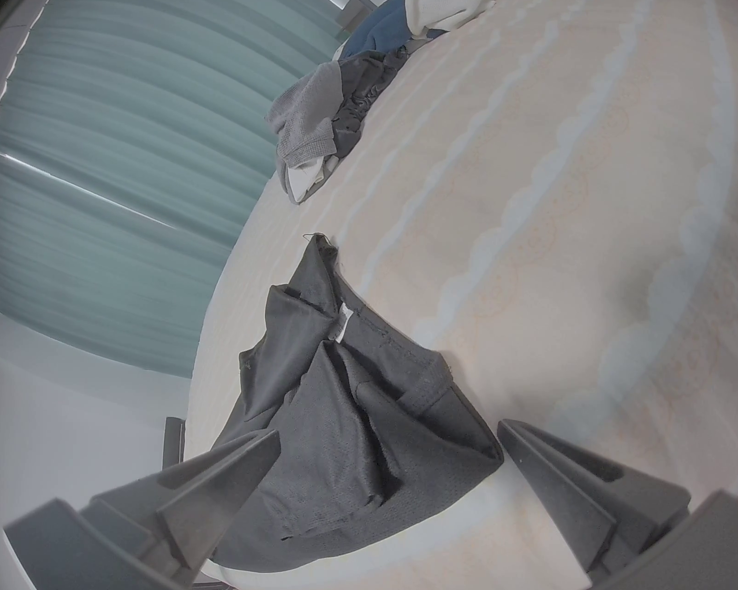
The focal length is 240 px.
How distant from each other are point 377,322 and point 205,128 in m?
1.689

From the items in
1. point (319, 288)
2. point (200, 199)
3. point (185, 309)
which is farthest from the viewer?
point (185, 309)

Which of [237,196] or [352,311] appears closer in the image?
[352,311]

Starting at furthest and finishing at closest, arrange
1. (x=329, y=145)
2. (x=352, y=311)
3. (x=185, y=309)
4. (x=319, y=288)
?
(x=185, y=309) → (x=329, y=145) → (x=319, y=288) → (x=352, y=311)

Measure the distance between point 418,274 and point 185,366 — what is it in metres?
2.880

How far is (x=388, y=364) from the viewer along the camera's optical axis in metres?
0.133

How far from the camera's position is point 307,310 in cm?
19.8

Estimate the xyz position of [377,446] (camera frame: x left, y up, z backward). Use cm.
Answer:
(-0.4, -7.3, -10.3)

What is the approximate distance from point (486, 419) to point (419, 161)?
190 mm

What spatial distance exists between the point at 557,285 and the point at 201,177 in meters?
1.795

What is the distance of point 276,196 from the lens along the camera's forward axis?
685 millimetres

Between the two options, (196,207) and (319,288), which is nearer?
(319,288)

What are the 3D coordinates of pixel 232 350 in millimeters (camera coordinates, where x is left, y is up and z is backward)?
(287, -112, -455)

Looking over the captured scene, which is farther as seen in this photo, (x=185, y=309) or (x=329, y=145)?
(x=185, y=309)

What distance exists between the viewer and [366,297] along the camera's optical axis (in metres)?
0.172

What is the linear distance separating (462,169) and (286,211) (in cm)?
41.5

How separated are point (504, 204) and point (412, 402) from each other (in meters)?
0.111

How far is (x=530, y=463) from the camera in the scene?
5.6cm

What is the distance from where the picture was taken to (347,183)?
28.2 centimetres

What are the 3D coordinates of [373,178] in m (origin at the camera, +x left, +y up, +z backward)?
(-0.004, 0.118, -0.232)

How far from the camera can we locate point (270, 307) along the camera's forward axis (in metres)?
0.250

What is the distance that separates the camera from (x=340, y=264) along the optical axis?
219 mm

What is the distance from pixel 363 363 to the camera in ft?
0.486
